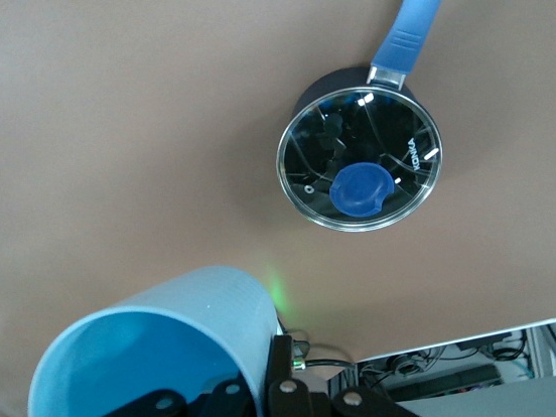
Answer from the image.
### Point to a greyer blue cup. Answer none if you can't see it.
(162, 340)

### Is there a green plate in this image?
no

